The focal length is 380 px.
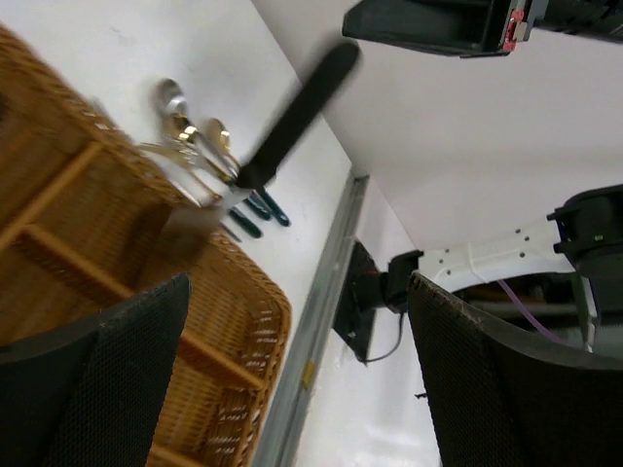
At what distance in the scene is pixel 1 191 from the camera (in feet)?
0.937

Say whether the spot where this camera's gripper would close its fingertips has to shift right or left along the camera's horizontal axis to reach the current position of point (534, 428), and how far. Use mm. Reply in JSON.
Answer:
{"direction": "right", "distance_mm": 44}

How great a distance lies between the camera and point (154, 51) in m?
0.440

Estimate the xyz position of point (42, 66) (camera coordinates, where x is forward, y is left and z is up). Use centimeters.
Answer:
(27.7, 19.7, 12.5)

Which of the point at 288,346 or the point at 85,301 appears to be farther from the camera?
the point at 288,346

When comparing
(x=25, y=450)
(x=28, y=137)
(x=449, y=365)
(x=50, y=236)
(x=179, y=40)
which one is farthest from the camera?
(x=179, y=40)

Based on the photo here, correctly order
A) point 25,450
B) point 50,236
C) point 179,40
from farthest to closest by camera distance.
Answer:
point 179,40 > point 50,236 > point 25,450

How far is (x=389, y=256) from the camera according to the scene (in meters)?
0.843

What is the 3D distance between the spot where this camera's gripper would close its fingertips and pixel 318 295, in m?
0.469

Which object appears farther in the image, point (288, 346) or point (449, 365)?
point (288, 346)

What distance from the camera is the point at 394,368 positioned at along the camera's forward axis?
2.491 feet

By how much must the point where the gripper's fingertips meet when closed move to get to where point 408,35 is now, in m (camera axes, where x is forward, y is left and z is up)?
(0.071, -0.062, 0.134)

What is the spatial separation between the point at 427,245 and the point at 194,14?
0.723 m

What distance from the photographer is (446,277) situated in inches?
22.04

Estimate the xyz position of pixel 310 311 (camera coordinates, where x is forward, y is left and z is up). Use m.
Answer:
(0.584, 0.002, -0.114)

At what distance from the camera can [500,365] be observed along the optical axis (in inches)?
2.96

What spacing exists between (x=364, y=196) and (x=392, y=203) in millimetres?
122

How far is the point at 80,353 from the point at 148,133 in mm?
380

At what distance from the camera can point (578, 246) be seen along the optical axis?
17.35 inches

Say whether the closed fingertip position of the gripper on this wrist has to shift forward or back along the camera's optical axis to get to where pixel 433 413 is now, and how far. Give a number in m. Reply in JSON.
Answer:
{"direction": "back", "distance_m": 0.033}

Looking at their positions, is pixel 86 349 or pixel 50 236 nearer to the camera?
pixel 86 349

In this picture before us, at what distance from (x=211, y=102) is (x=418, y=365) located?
69.5 centimetres

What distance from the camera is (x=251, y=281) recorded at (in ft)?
1.376

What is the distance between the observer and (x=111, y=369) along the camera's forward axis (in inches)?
3.64

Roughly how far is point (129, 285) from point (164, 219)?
6.8 cm

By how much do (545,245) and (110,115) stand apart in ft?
1.703

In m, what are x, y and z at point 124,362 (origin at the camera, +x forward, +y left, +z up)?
(0.098, 0.049, -0.033)
